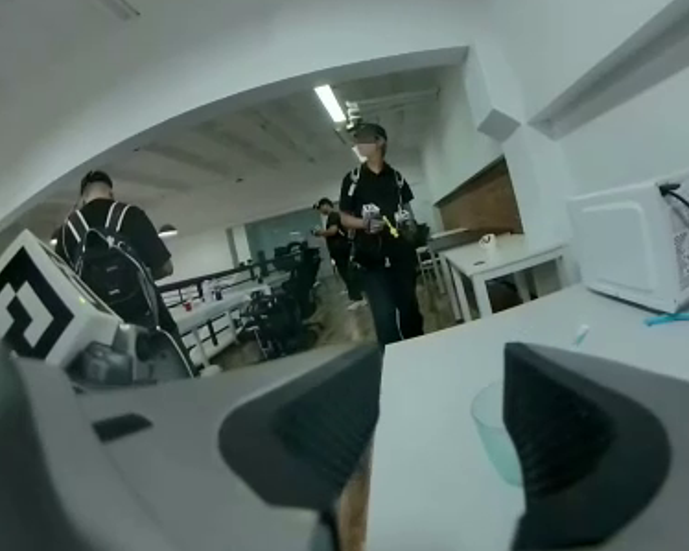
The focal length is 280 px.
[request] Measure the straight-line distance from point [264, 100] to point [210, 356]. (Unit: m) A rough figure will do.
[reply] roughly 2.98 metres
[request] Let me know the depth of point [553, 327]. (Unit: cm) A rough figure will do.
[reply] roughly 49 centimetres
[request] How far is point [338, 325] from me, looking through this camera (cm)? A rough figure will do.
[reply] roughly 376 centimetres
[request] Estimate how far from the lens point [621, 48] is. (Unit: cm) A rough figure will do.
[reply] roughly 42 centimetres
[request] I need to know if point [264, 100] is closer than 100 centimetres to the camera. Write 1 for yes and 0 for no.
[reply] 0
